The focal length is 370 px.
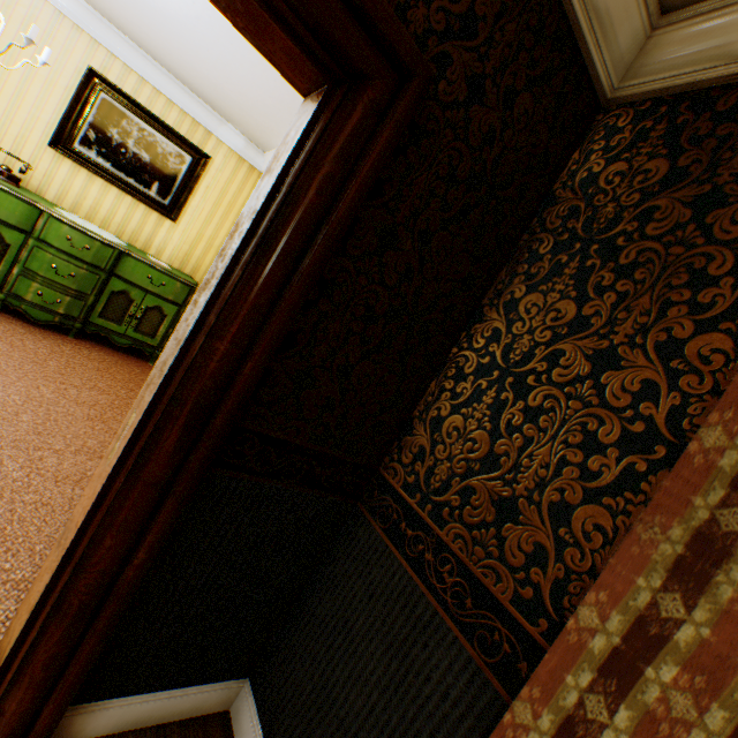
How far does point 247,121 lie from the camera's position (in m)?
4.39

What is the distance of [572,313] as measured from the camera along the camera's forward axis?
4.03ft

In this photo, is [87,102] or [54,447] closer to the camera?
[54,447]

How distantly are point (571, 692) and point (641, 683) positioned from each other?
14cm

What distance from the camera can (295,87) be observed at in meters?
1.09

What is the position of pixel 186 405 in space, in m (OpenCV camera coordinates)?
(-0.51, 0.10, 1.04)

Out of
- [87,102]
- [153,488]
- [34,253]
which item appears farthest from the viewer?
[87,102]

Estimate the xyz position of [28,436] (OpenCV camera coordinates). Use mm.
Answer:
(-2280, 451, 2469)

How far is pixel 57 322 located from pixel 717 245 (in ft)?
17.4

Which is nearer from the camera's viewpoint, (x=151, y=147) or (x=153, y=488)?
(x=153, y=488)

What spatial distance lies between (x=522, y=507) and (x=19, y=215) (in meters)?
5.06

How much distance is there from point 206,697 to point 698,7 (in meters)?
3.10

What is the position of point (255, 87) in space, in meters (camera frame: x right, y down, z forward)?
(-1.06, -2.64, 3.46)

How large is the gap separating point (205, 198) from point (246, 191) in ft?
1.86

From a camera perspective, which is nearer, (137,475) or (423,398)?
(137,475)

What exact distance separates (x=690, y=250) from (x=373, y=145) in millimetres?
946

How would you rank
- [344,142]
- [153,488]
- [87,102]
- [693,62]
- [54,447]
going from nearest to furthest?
[344,142], [153,488], [693,62], [54,447], [87,102]

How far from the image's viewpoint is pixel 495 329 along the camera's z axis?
4.67 ft

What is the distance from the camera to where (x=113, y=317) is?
441 centimetres

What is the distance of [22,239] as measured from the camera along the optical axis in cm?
374

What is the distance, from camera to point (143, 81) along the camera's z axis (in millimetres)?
4352

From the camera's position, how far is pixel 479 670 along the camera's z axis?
1.03 metres

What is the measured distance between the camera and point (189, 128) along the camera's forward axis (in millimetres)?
4723
